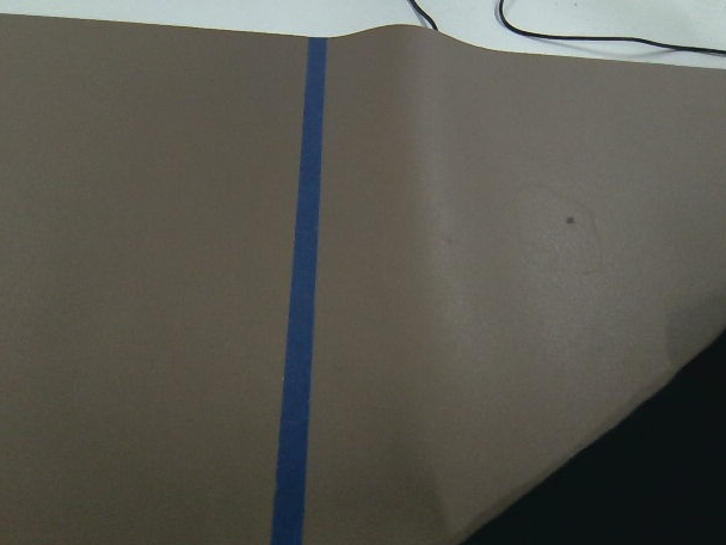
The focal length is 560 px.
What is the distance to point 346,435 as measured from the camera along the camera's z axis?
7.85 inches

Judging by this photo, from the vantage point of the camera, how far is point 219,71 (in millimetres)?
288

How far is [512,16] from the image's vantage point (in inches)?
20.09

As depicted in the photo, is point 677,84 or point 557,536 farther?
point 677,84

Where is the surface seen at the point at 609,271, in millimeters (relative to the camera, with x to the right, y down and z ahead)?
(109, 0, 246)

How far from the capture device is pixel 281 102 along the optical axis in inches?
11.06

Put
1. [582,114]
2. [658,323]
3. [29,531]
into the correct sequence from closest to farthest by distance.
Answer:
[29,531] < [658,323] < [582,114]

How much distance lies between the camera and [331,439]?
0.650ft

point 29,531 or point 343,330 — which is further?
point 343,330

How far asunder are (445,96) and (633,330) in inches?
5.85

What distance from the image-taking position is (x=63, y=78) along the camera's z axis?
27.6 centimetres

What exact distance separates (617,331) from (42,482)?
22.2 cm

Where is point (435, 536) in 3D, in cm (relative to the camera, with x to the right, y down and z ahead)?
(2.4, 8.8, 18.5)

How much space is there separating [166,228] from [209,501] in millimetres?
113

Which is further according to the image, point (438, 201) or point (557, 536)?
point (438, 201)

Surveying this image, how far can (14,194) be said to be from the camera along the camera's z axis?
23.9 cm

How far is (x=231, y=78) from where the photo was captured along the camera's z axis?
0.286 meters

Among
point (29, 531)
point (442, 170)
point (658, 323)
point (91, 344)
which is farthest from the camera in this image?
point (442, 170)

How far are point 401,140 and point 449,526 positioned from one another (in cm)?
17.4

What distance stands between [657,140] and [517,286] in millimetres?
127

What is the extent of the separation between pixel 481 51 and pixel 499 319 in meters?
0.165

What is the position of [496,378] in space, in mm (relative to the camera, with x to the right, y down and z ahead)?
(52, 41, 216)

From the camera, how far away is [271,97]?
28.2 cm
